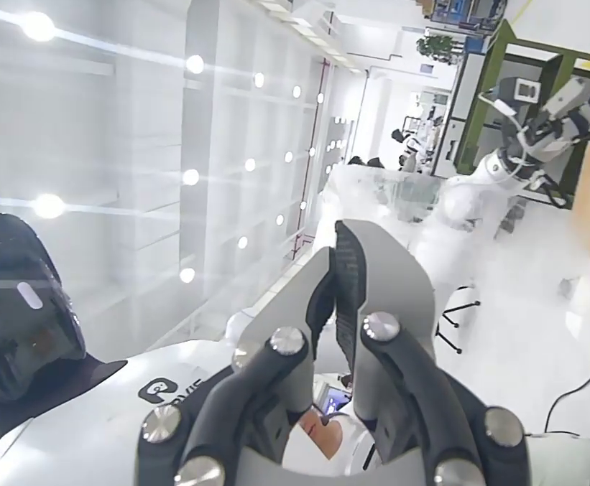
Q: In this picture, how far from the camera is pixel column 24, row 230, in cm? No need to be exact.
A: 46 centimeters
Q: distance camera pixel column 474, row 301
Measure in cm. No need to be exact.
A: 311 centimeters
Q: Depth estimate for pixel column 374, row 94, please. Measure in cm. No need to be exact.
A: 649 centimeters
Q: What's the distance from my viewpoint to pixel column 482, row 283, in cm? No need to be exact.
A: 302 centimeters
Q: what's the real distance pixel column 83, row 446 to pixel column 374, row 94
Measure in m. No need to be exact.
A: 7.11 meters
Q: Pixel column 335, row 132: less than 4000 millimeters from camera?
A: No
